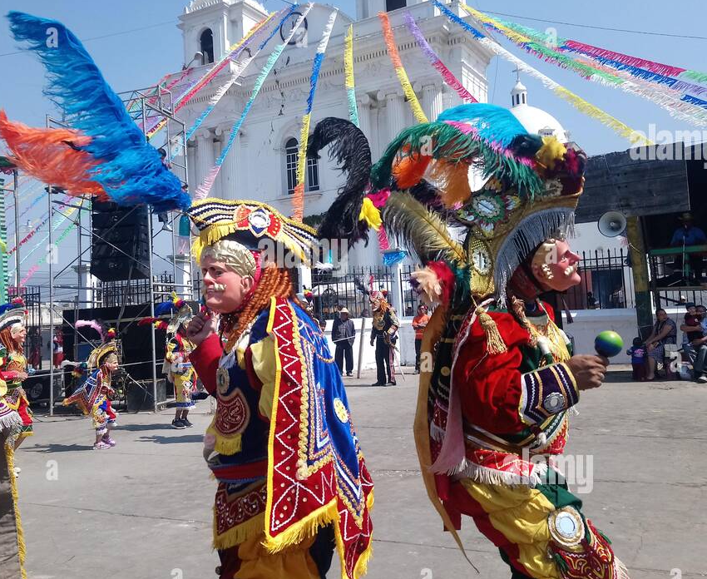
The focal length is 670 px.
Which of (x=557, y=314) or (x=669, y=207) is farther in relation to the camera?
(x=669, y=207)

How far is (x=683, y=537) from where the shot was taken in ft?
14.6

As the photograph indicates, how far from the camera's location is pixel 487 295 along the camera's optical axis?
2.54 meters

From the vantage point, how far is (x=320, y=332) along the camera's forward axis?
2.70 metres

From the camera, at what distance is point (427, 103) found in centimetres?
2728

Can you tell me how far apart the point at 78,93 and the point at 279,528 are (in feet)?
6.24

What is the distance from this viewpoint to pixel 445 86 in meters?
27.3

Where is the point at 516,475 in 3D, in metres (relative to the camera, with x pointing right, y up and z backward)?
(0.55, -0.63, -2.33)

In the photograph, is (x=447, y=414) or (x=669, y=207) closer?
(x=447, y=414)

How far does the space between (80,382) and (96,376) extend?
402 cm

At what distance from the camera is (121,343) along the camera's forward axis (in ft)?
43.4

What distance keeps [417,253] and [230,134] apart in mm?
29350

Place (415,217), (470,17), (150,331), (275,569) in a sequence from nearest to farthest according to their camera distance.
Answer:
(275,569) → (415,217) → (150,331) → (470,17)

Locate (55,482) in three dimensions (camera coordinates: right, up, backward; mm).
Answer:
(-3114, -2010, -6807)

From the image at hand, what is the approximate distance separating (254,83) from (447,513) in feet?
98.2

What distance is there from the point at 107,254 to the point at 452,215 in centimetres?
1295

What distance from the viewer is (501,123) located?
2.70m

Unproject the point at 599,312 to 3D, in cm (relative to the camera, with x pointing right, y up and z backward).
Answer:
(600, -56, -1704)

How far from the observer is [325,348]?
258 centimetres

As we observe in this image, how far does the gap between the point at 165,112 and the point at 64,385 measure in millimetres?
6084

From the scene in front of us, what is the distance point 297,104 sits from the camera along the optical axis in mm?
30235

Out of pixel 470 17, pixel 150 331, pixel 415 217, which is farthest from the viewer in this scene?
pixel 470 17

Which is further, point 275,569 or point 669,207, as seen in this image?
point 669,207
